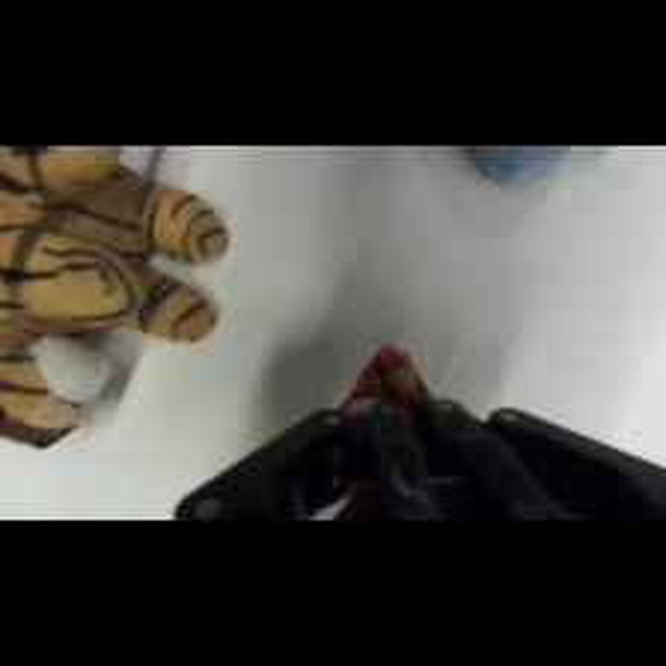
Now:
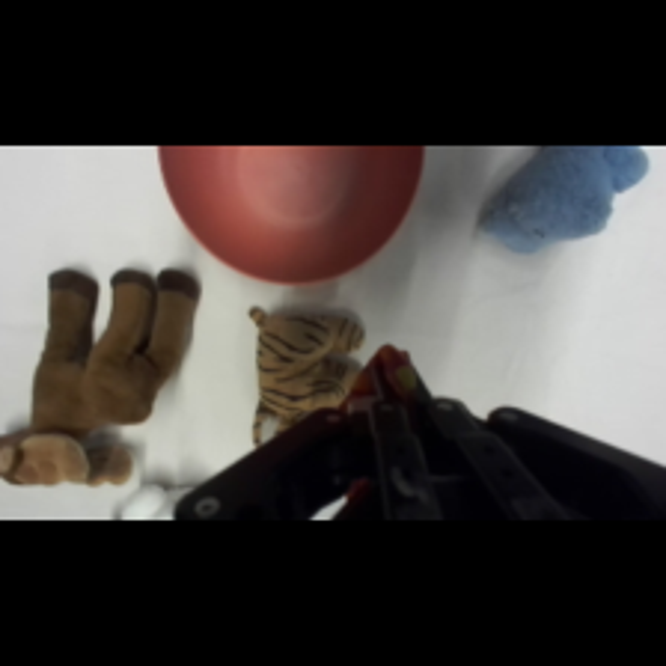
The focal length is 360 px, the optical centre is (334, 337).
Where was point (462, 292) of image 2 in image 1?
[400, 217]
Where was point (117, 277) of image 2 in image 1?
out of view
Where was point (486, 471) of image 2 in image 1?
on the gripper
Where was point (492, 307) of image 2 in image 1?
[441, 252]
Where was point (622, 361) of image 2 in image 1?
[607, 381]
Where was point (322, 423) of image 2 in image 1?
on the gripper
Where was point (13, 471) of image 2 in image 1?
out of view
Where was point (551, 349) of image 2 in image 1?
[516, 340]
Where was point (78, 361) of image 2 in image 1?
out of view
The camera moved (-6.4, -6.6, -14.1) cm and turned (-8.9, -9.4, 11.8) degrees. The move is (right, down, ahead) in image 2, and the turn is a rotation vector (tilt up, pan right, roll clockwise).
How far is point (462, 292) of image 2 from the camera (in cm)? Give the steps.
In image 1: (400, 217)
Lens distortion: small
Without the rotation = (400, 217) rotated by (8.9, 9.4, -11.8) degrees = (435, 125)
Shift in y = 125 - 292 = -167 px
Pixels from centre = 125 - 337 = -212 px
Depth = (focal length · move down - pixels from centre · move ahead) / shift = (360 · (-6.6) - (-212) · (-14.1)) / (-167) = (-2376 - 2989.2) / (-167) = -5365.2 / (-167) = 32.1 cm
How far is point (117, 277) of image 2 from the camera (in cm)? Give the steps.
In image 1: out of view, so can't triangulate
Estimated depth ≈ 29.6 cm
